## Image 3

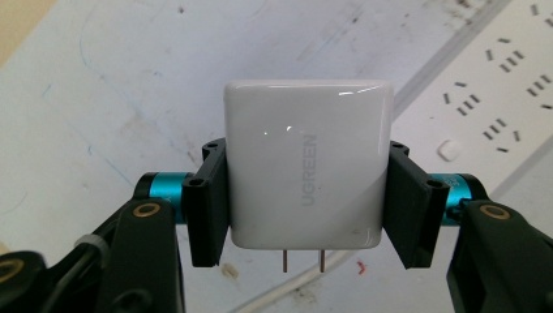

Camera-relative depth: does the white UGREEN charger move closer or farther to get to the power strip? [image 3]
farther
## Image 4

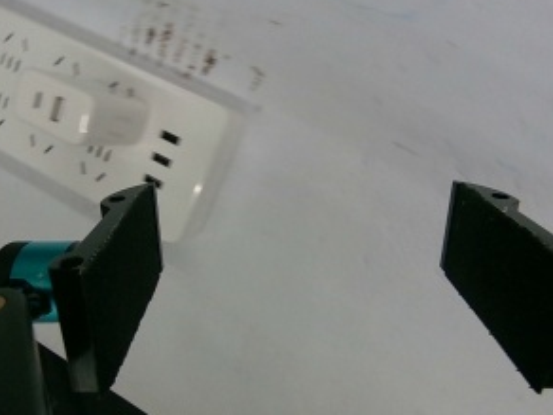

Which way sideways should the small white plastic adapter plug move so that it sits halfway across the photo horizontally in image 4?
right
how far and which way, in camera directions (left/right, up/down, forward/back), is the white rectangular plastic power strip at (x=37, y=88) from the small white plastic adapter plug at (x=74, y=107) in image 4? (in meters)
left: 0.024 m / up: 0.012 m / forward: 0.006 m
